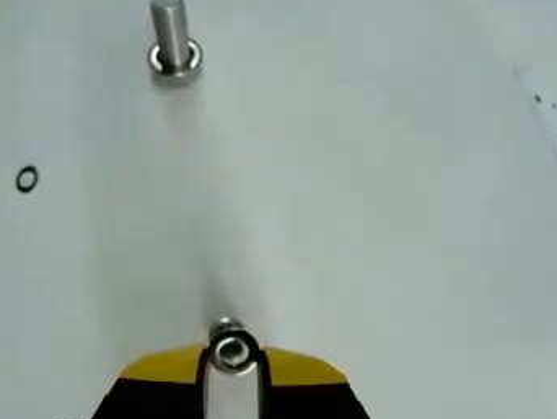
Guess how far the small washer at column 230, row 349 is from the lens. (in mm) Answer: 120 millimetres
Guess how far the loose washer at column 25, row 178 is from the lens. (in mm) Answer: 180 millimetres
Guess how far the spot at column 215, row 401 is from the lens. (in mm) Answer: 168 millimetres
